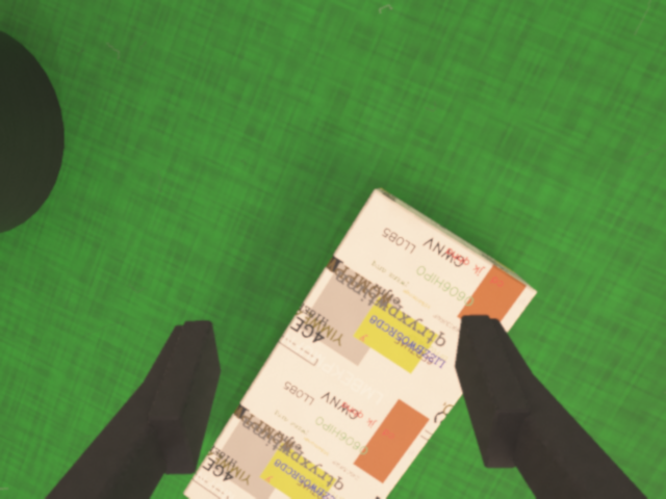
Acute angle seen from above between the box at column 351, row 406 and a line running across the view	58 deg
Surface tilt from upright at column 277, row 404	90 deg
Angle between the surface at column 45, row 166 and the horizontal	90 deg
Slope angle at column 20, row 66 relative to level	90 deg
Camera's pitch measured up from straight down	11 deg
